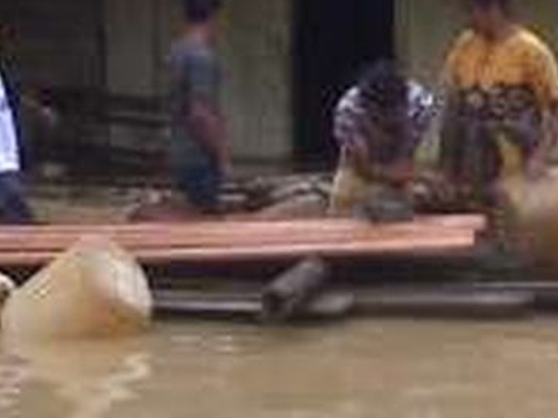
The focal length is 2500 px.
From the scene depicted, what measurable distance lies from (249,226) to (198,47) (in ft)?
3.02

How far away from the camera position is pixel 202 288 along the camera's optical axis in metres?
11.3

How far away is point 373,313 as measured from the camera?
36.2 feet

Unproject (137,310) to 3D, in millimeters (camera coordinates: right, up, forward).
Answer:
(-601, -429, 10644)

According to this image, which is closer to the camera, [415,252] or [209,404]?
[209,404]

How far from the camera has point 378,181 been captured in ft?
37.8

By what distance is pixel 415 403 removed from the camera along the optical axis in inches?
353

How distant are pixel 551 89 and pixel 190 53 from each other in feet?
5.75

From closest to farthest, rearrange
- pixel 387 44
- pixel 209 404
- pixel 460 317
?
1. pixel 209 404
2. pixel 460 317
3. pixel 387 44

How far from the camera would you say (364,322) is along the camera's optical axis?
10903mm

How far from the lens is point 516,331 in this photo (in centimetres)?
1056

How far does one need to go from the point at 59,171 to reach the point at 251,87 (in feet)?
6.49

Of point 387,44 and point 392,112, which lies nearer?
point 392,112

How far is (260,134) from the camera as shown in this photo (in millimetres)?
20889

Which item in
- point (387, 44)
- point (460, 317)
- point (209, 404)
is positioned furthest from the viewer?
point (387, 44)

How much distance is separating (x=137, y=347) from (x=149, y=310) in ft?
1.43

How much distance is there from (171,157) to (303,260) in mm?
1623

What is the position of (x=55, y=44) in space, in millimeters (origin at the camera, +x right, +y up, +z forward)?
(-2024, 1490, 22624)

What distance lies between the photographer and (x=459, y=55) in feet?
37.8

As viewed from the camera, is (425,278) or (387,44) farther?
(387,44)

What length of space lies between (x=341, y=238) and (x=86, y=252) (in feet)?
4.42

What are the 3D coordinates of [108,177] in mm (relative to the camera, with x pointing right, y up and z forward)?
(-1351, 246, 19788)

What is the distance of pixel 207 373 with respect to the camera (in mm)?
9727
